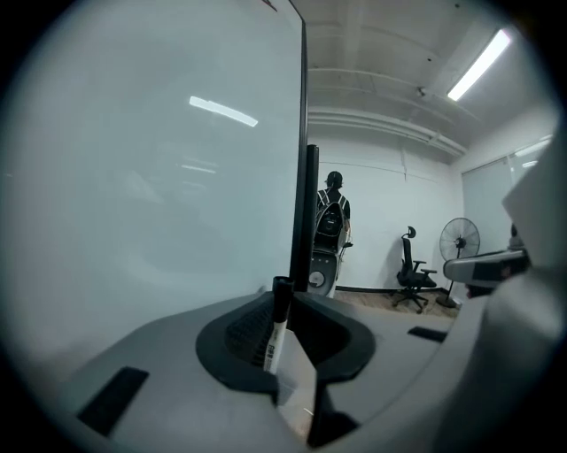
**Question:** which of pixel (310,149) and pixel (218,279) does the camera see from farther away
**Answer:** Pixel (310,149)

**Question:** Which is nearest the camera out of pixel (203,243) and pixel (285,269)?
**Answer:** Pixel (203,243)

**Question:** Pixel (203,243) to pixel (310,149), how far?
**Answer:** 18.0 centimeters

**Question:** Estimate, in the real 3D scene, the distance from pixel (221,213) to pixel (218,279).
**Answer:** 4.2 centimeters

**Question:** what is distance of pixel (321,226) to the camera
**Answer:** 119.6 centimeters

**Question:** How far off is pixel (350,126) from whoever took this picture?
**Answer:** 176.4 centimeters

